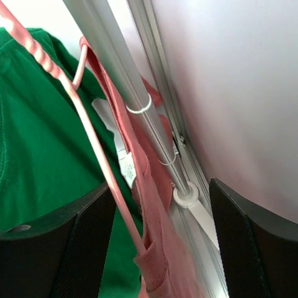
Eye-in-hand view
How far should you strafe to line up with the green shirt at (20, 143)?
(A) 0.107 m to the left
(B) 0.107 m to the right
A
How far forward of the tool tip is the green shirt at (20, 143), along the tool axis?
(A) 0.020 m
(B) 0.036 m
B
